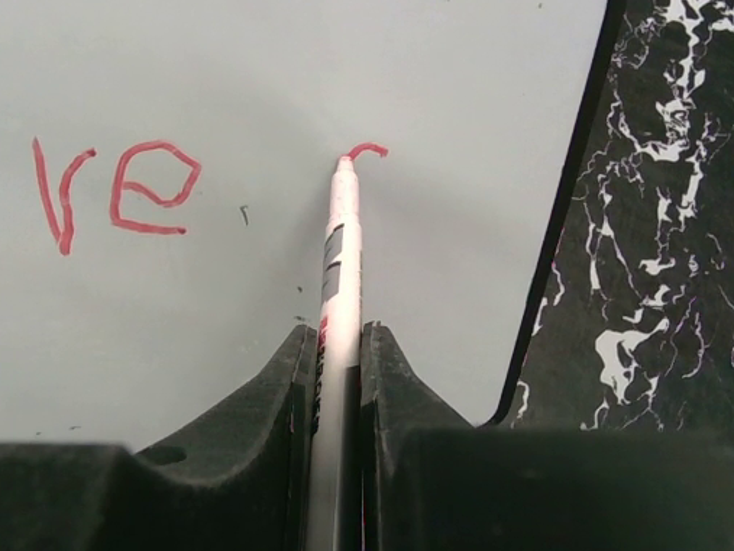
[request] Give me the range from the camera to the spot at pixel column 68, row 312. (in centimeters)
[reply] It's 20.8 cm away.
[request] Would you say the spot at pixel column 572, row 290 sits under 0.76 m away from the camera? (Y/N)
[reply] Y.
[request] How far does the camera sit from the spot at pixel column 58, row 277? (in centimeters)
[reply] Roughly 19.9 cm from the viewpoint.
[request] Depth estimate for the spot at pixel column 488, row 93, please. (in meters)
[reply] Estimated at 0.181 m.
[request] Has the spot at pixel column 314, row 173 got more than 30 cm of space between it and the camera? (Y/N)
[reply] N.
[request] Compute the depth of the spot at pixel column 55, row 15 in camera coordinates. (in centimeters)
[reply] About 15.2 cm from the camera.
